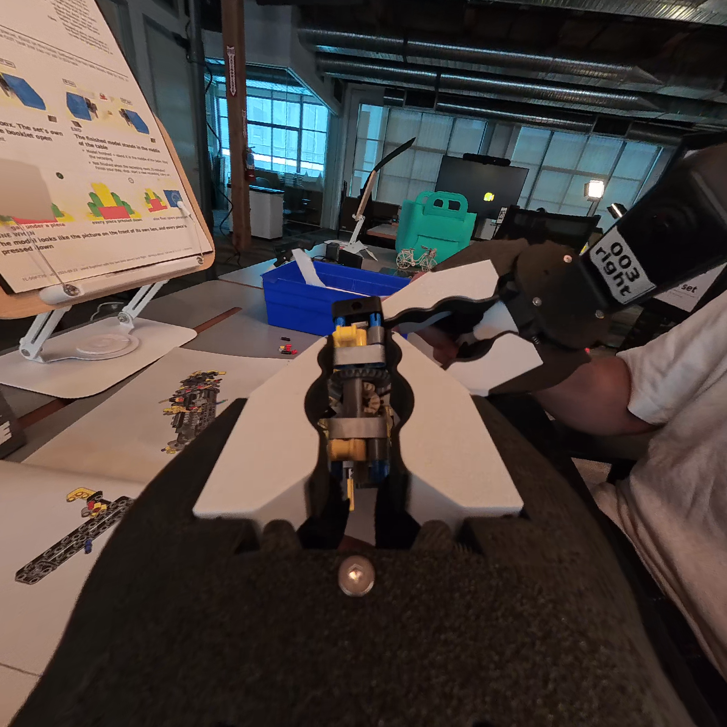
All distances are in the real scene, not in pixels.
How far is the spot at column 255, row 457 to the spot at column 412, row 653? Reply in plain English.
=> Close to 49 mm.
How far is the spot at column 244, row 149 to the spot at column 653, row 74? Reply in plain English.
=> Close to 5293 mm.
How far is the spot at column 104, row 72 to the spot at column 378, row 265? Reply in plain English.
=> Close to 1028 mm.
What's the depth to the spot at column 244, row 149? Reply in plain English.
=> Maybe 3897 mm.
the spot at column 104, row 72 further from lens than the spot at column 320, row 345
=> yep
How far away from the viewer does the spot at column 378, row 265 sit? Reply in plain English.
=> Around 1334 mm.
